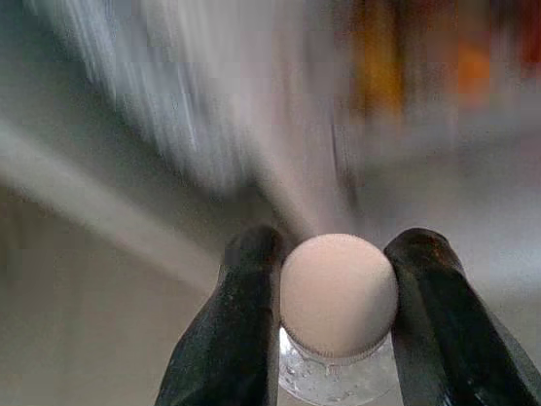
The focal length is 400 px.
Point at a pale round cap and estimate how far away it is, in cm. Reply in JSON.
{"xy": [338, 279], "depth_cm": 8.8}
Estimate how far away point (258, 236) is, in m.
0.092
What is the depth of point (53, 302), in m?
0.904
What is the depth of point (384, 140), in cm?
43.9
